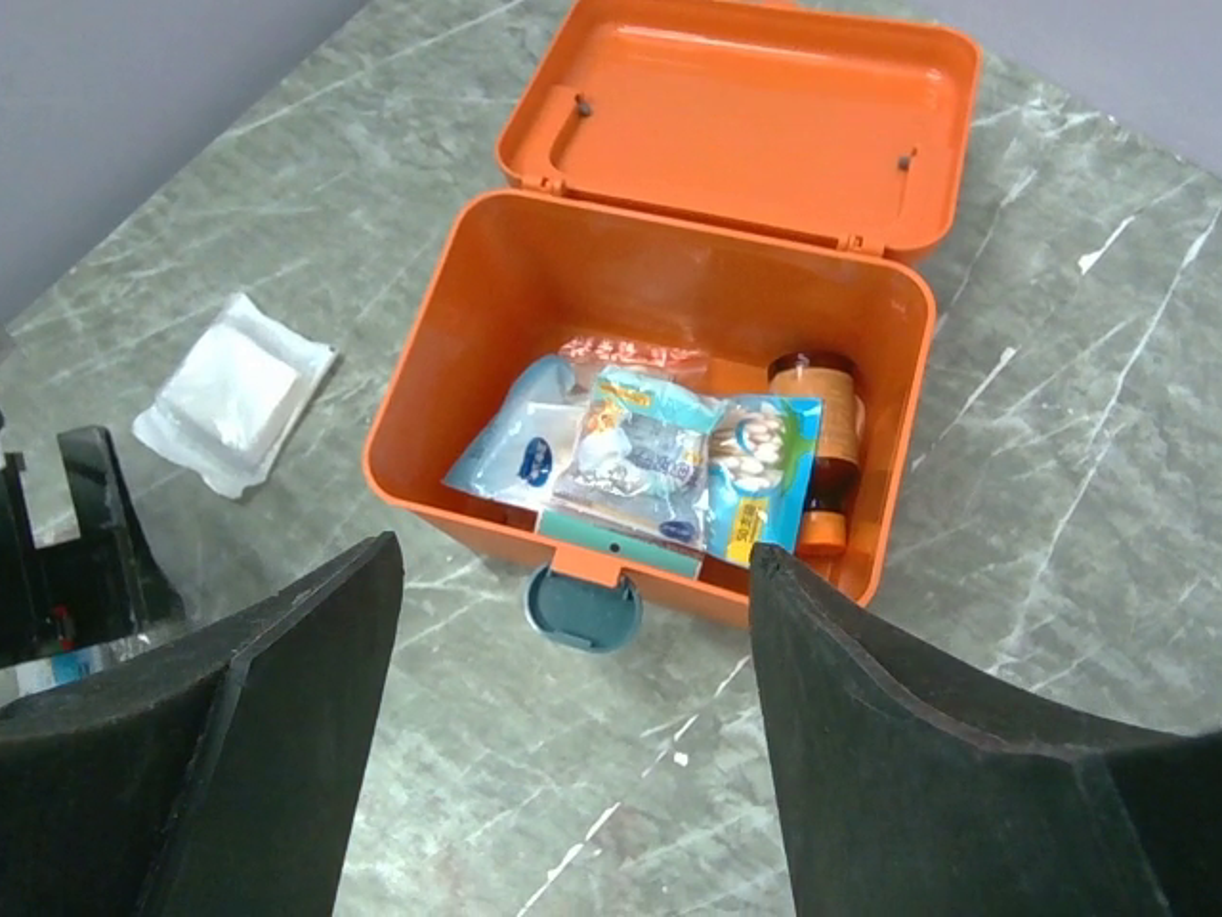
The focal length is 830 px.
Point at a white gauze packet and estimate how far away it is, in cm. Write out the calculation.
Position in the image: (218, 421)
Edge pixels: (188, 467), (282, 325)
Size in the image = sqrt((282 - 188)^2 + (467 - 325)^2) = 170 px
Real size: about 10.4 cm
Depth = focal length * real size / size in the image = 830 * 10.4 / 170 = 50.8 cm
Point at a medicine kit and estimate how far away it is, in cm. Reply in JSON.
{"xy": [736, 138], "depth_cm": 42.8}
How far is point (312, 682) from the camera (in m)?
0.105
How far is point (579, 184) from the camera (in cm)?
38.7
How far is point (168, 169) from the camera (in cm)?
61.4
